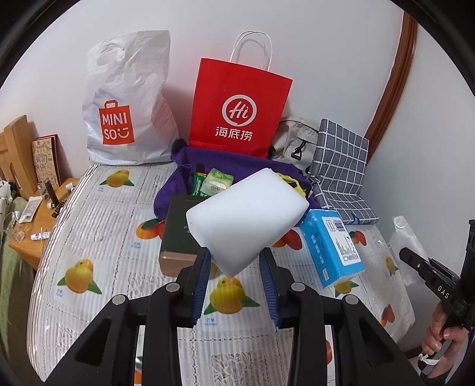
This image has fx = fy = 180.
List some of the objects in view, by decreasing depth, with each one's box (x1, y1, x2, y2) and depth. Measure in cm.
gray plaid seat cushion: [309, 119, 379, 224], 49.3 cm
purple fabric basket: [154, 139, 321, 219], 49.3 cm
red paper bag: [189, 58, 292, 158], 39.9 cm
green plastic packet: [200, 168, 234, 196], 37.7 cm
white plastic bag: [83, 31, 178, 165], 29.3 cm
blue white tissue pack: [300, 209, 365, 287], 28.2 cm

